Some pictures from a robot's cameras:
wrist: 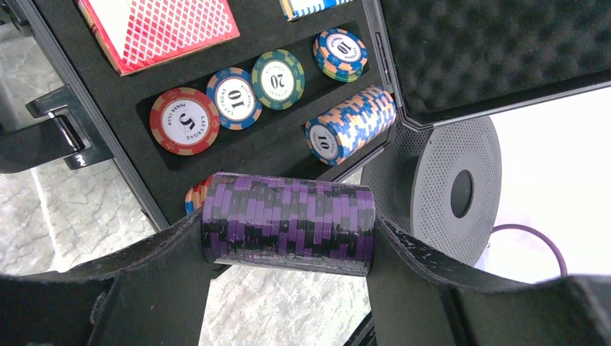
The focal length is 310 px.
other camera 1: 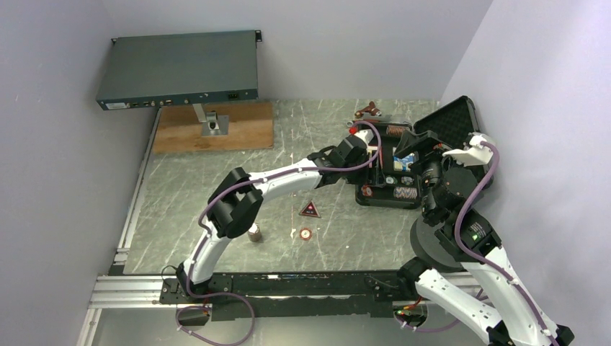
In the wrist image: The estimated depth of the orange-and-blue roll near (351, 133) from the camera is 22.2 centimetres.
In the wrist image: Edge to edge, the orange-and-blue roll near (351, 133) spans 3.5 centimetres.
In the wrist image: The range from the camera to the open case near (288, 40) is 19.9 centimetres.
